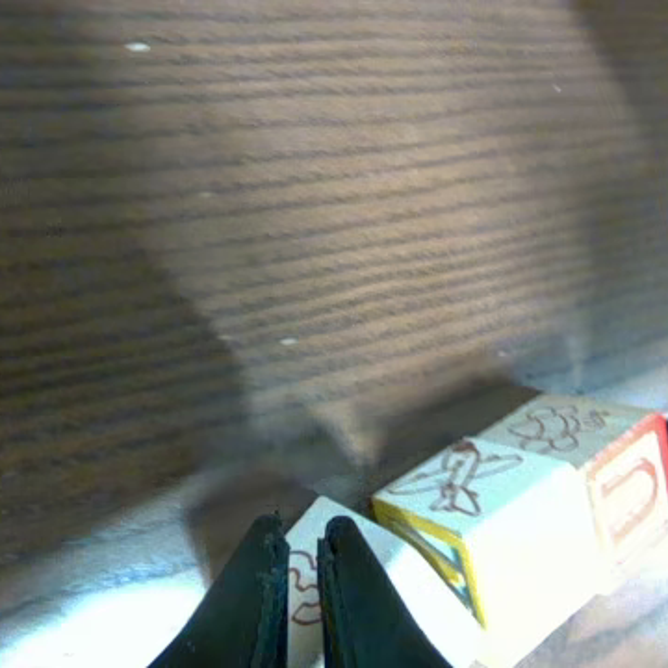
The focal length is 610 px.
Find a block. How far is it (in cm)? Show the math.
Location: (487, 507)
Endpoints: (446, 578), (578, 474)
Apparent span = √((578 − 446)² + (578 − 474)²) = 168 px
True span ≈ 3.3 cm
Distance from the camera = focal length × true span ÷ apparent span = 610 × 3.3 ÷ 168 = 12.0 cm
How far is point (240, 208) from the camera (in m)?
0.113
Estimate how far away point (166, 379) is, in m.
0.107
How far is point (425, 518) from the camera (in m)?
0.114
